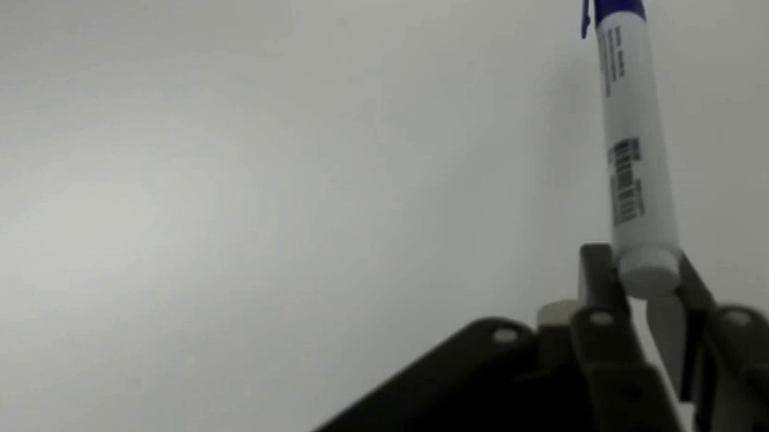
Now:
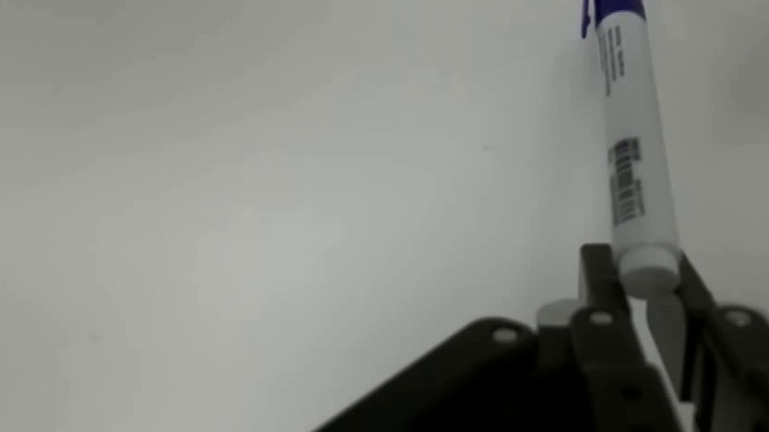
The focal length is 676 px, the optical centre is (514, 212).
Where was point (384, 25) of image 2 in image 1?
[276, 64]
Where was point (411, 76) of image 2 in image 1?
[288, 109]
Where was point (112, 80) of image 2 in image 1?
[37, 35]
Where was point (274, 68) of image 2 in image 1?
[178, 69]
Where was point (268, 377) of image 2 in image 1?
[108, 305]
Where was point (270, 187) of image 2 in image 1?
[150, 158]
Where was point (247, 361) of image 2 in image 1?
[93, 288]
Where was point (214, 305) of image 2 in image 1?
[77, 236]
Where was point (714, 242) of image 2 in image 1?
[483, 297]
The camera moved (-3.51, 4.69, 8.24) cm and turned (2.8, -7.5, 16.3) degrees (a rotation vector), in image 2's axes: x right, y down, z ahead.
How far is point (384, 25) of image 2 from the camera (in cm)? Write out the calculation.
In image 1: (276, 64)
Lens distortion: small
Without the rotation = (276, 64) rotated by (-2.8, 7.5, -16.3) degrees = (346, 160)
Shift in y = 160 − 25 = 135 px
Pixels from centre = 160 − 212 = -52 px
Depth = (focal length × move down − pixels from centre × move ahead) / shift = (676 × 4.69 − (-52) × 8.24) / 135 = (3170.44 − (-428.48)) / 135 = 3598.92 / 135 = 26.7 cm
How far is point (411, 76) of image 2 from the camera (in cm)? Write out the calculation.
In image 1: (288, 109)
Lens distortion: small
Without the rotation = (288, 109) rotated by (-2.8, 7.5, -16.3) degrees = (368, 198)
Shift in y = 198 − 76 = 122 px
Pixels from centre = 198 − 212 = -14 px
Depth = (focal length × move down − pixels from centre × move ahead) / shift = (676 × 4.69 − (-14) × 8.24) / 122 = (3170.44 − (-115.36)) / 122 = 3285.8 / 122 = 26.9 cm
